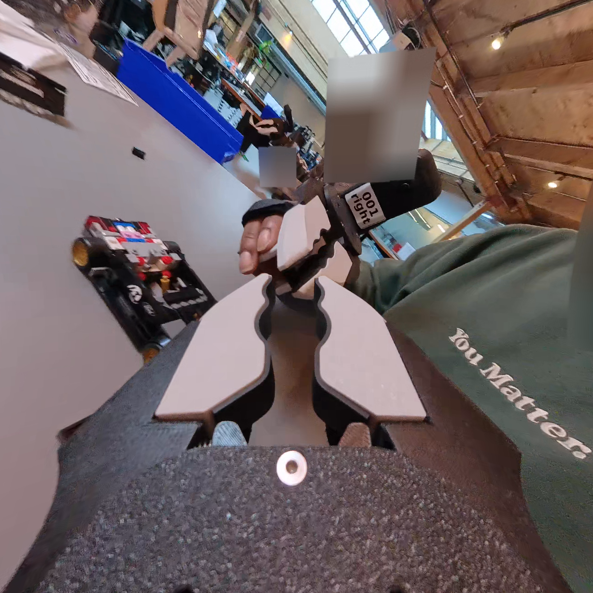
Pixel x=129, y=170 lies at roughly 0.316 meters from the camera.
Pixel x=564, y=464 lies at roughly 0.157 meters from the camera.
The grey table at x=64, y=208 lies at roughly 0.210 meters from the camera.
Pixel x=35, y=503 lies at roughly 0.104 meters from the camera.
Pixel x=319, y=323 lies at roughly 0.102 meters from the camera.
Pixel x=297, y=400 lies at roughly 0.257 meters from the camera.
